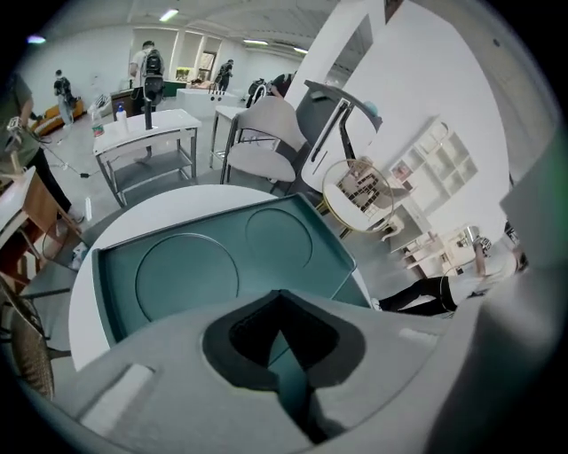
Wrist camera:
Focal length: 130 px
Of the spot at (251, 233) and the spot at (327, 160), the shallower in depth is the spot at (251, 233).
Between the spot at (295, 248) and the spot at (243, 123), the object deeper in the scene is the spot at (243, 123).
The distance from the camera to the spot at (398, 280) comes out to one hundred forty-seven centimetres.
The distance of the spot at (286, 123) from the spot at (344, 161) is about fifty-two centimetres.
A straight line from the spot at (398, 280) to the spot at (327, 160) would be one hundred ninety-one centimetres long.
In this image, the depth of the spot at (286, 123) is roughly eighty-three centimetres.
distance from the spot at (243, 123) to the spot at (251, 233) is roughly ninety-two centimetres
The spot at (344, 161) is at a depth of ninety-two centimetres.
